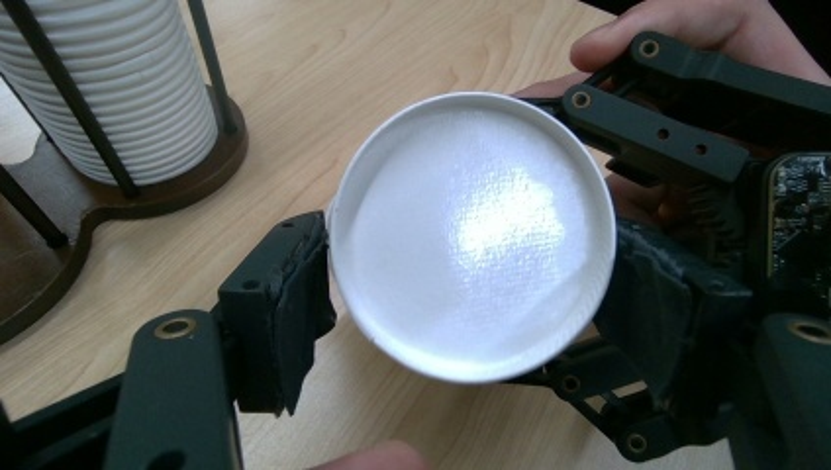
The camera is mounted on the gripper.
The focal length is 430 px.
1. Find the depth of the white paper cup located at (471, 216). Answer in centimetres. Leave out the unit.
9.2
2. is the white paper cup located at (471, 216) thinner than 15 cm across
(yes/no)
Yes
